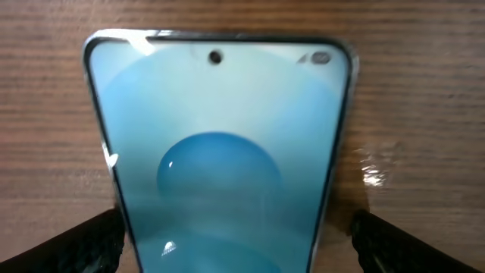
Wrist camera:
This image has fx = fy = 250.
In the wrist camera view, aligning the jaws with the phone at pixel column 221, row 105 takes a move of 0.5 centimetres to the left and 5.0 centimetres up.
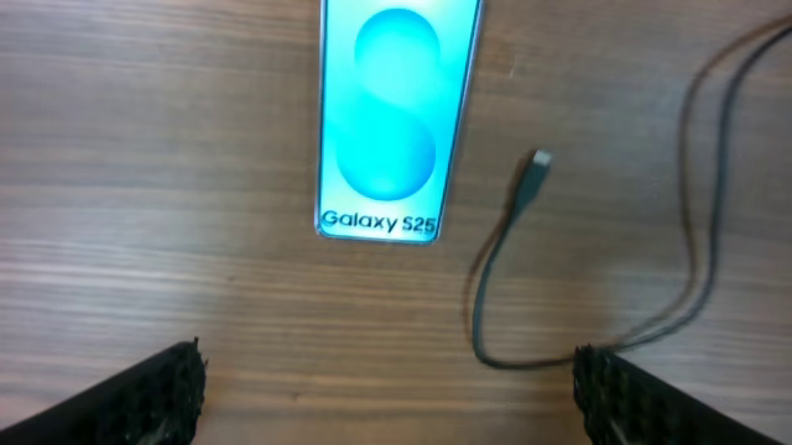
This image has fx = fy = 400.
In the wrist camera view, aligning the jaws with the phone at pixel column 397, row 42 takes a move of 0.1 centimetres to the right and 6.6 centimetres up.
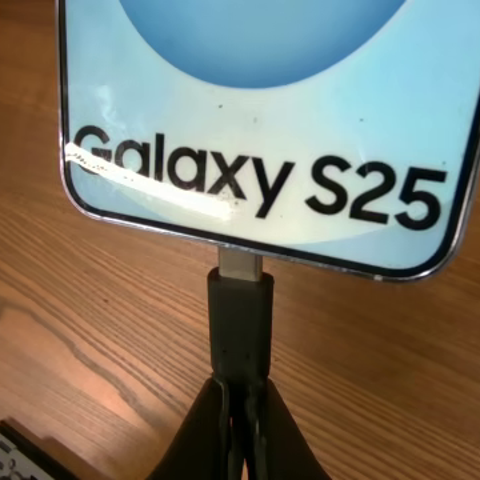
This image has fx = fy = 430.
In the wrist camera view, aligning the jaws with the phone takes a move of 0.6 centimetres to the right and 6.0 centimetres up.
